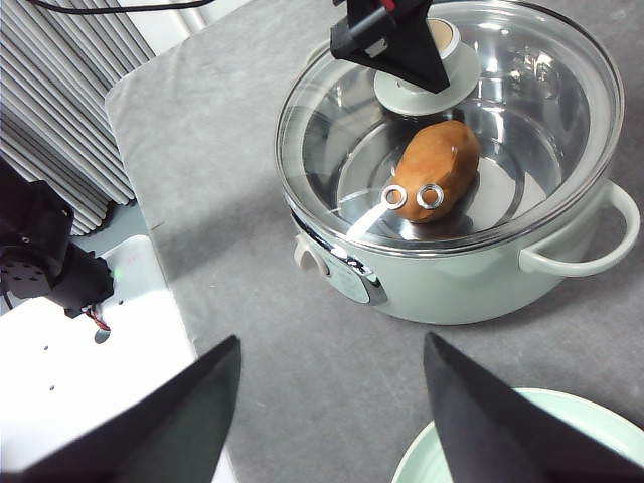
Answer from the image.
Operator: What distance is point <531, 93> from the camera at? Measure in m. Reply in plain English.
Robot: About 0.363 m.
Operator: Given point <529, 268> and point <38, 453>, return the one closer to the camera. Reply in plain English.
Robot: Point <529, 268> is nearer the lens.
Operator: Distance of point <159, 105> from the lens? Measure in m. Reply in plain English.
Robot: The depth is 0.659 m.
Operator: From this vantage point, how far off is point <178, 52>? Measure in m. Reply in plain English.
Robot: Roughly 0.712 m from the viewpoint.
Operator: How far is point <97, 266> from me, looking through this camera? Measure in m. Reply in plain English.
Robot: Depth: 0.494 m.
